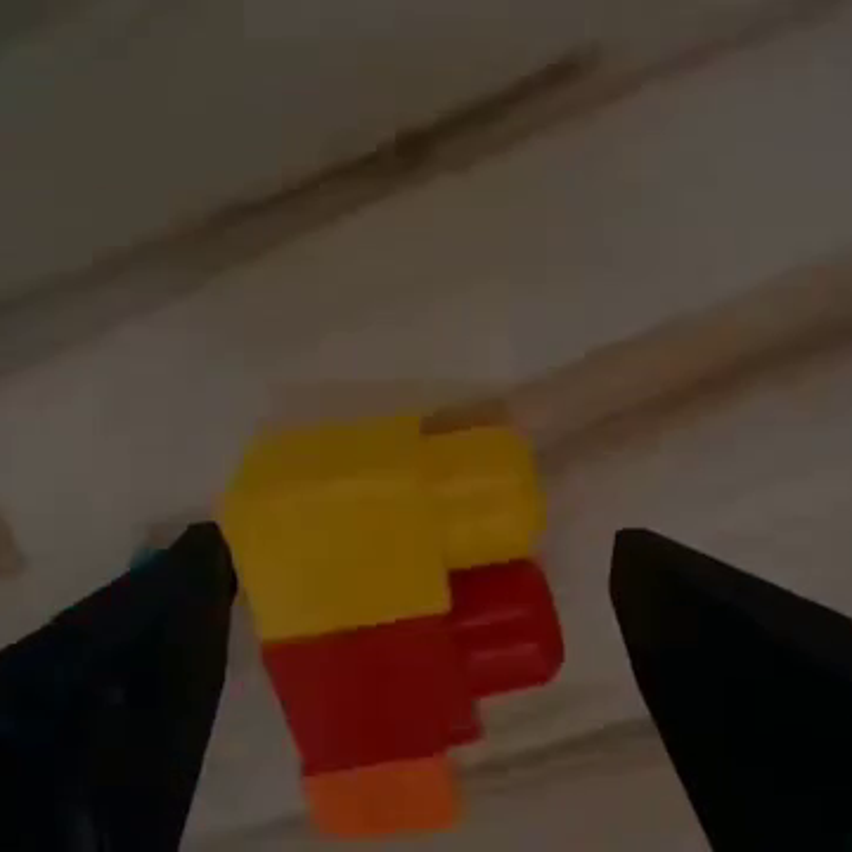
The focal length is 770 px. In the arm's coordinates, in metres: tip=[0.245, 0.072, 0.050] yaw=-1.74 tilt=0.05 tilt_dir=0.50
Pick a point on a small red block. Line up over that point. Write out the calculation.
Small red block: at (370, 685)
Where the gripper would land: (427, 519)
Offset right in the image ≈ -0.010 m
Offset up in the image ≈ -0.033 m
Image right, in the arm's axes = (cos(yaw), sin(yaw)) = (cos(-1.74), sin(-1.74)) = (-0.168, -0.986)
Image up, in the arm's axes = (-sin(yaw), cos(yaw)) = (0.986, -0.168)
Move = offset right * image right + offset up * image up = -0.010 * (-0.168, -0.986) + (-0.033) * (0.986, -0.168) = (-0.031, 0.015) m
Goal = tip + move = (0.245, 0.072) + (-0.031, 0.015) = (0.214, 0.087) m
Length of the move = sqrt((-0.031)^2 + 0.015^2) = 0.034 m
Lined up to begin with (within 0.02 m)? 0.034 >= 0.02, so no
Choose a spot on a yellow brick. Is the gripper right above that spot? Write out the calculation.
Yellow brick: at (481, 469)
Where the gripper would land: (427, 519)
Offset right in the image ≈ 0.010 m
Offset up in the image ≈ 0.005 m
Image right, in the arm's axes = (cos(yaw), sin(yaw)) = (cos(-1.74), sin(-1.74)) = (-0.168, -0.986)
Image up, in the arm's axes = (-sin(yaw), cos(yaw)) = (0.986, -0.168)
Move = offset right * image right + offset up * image up = 0.010 * (-0.168, -0.986) + 0.005 * (0.986, -0.168) = (0.003, -0.011) m
Goal = tip + move = (0.245, 0.072) + (0.003, -0.011) = (0.248, 0.061) m
Length of the move = sqrt(0.003^2 + (-0.011)^2) = 0.011 m
Lined up (within 0.02 m)? 0.011 < 0.02, so yes
